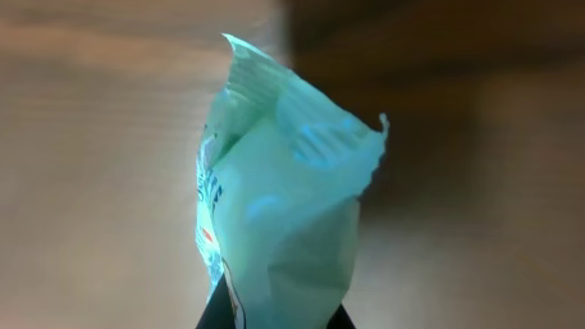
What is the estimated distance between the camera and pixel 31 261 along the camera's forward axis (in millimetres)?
223

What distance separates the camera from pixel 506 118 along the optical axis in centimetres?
12.4

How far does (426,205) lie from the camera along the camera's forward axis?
144mm

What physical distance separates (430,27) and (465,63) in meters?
0.014

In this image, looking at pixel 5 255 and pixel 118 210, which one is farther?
pixel 5 255

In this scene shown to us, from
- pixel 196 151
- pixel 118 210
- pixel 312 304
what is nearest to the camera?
pixel 312 304

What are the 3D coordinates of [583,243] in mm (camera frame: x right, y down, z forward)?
(90, 24, 135)

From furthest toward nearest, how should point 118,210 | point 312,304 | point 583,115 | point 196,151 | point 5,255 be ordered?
1. point 5,255
2. point 118,210
3. point 196,151
4. point 583,115
5. point 312,304

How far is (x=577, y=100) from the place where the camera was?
0.118 m

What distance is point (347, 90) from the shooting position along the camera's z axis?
0.438ft

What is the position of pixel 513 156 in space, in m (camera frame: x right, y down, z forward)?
(0.066, -0.002, 0.129)

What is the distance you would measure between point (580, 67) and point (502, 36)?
0.070 feet

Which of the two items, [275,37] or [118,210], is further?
[118,210]

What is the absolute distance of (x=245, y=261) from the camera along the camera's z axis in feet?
0.237

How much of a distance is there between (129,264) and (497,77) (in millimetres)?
175

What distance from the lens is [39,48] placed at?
0.520ft

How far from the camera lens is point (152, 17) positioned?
0.458ft

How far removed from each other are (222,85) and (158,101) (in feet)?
0.094

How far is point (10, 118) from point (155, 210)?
8.0 centimetres

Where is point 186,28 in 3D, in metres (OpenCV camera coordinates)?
(-0.036, -0.047, 0.138)

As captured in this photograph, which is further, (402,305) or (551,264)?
(402,305)

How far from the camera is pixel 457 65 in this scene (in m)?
0.122

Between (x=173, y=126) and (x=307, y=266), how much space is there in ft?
0.336
